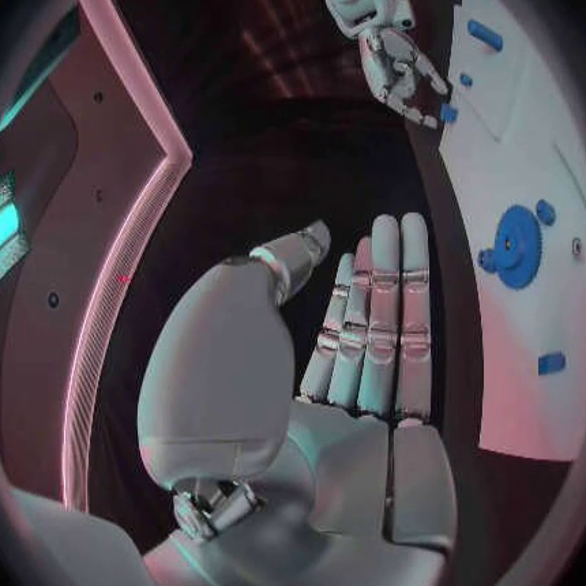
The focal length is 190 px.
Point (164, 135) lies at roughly 1.077 meters from the camera.
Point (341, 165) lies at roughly 0.840 meters from the camera.
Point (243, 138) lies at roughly 1.229 meters from the camera.
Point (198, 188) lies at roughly 1.118 meters from the camera.
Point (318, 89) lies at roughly 0.933 meters from the camera.
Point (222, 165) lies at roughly 1.150 meters from the camera.
